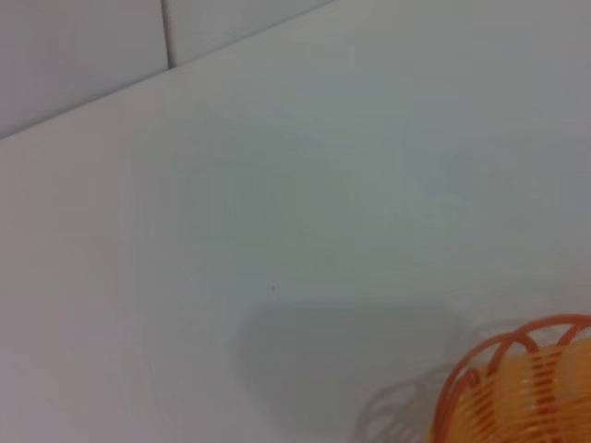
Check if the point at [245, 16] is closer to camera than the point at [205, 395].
no
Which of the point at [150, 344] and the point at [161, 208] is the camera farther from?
point at [161, 208]
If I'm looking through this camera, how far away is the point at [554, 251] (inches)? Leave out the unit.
11.9
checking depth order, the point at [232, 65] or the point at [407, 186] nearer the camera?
point at [407, 186]
